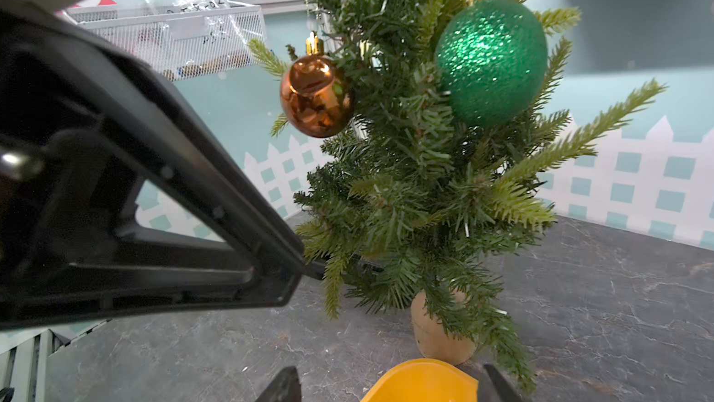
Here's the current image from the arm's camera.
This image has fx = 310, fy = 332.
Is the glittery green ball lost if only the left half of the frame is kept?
yes
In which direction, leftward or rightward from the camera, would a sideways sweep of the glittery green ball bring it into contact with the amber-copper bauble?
leftward
